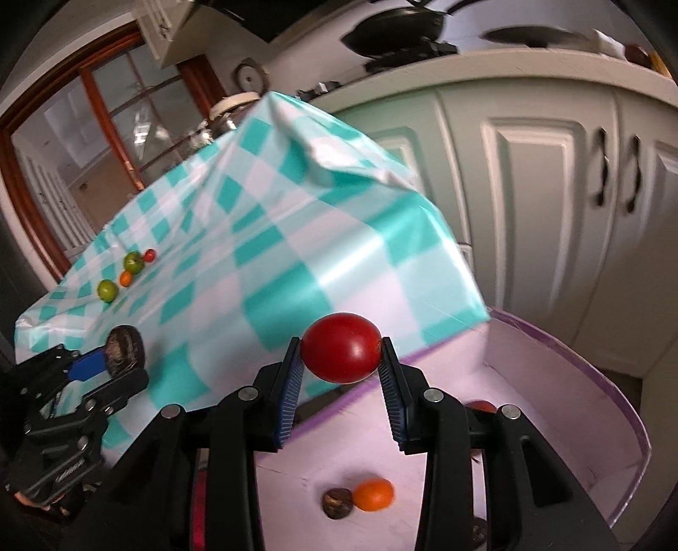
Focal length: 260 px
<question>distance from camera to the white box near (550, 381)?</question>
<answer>18.4 centimeters</answer>
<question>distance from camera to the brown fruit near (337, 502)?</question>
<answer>21.0 centimeters</answer>
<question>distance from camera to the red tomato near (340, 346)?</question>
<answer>10.4 centimeters</answer>
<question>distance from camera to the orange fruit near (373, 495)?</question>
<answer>19.8 centimeters</answer>
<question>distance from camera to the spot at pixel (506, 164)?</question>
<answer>33.3 centimeters</answer>
